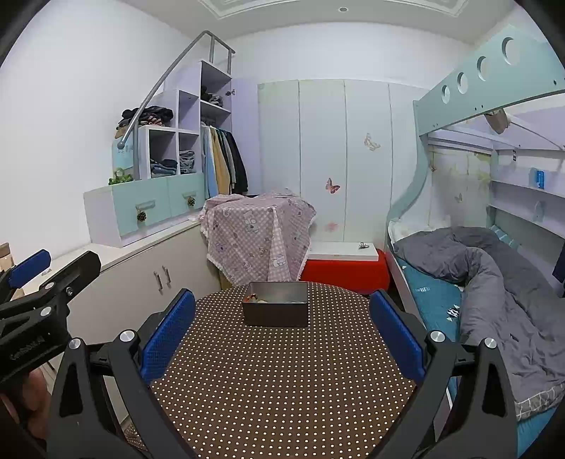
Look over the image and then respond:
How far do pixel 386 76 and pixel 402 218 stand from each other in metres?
1.255

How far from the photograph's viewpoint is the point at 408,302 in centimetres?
101.8

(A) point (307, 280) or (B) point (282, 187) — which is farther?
(B) point (282, 187)

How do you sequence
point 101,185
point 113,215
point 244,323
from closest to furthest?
point 244,323
point 113,215
point 101,185

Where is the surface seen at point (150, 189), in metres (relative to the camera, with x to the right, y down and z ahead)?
(-0.661, -0.203, 0.945)

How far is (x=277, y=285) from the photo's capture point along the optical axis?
20.37 inches

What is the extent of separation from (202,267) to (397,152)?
1699mm

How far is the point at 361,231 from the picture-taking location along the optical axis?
179.3cm

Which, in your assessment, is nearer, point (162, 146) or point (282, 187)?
point (162, 146)

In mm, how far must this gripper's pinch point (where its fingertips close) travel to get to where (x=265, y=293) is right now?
417

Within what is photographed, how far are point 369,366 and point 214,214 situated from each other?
1.171m

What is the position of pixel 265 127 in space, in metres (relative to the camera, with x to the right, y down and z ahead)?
(-0.140, -0.884, 1.743)

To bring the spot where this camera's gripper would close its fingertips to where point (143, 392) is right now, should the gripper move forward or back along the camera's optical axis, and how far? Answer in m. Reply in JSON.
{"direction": "back", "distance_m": 0.089}

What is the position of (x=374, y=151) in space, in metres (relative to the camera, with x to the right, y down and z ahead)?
(0.754, -0.640, 1.588)

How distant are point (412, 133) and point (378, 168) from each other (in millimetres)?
462

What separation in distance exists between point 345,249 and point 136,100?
1.947 metres

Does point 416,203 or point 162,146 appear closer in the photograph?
point 162,146

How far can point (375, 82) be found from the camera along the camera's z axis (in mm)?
1405

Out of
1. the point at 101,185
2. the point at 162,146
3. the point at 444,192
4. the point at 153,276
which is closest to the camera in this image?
the point at 153,276

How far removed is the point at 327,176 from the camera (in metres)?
1.745

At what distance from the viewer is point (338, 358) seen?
0.344 m

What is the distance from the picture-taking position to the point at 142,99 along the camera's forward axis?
1.103 meters

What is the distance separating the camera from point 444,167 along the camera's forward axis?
1.431 metres

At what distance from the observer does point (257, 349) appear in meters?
0.384

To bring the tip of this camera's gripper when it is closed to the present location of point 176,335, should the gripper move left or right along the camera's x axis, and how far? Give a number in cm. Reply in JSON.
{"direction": "left", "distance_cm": 5.0}

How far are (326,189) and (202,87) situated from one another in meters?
1.323

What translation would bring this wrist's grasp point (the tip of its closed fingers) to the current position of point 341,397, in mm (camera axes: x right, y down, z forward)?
(92, 225, 128)
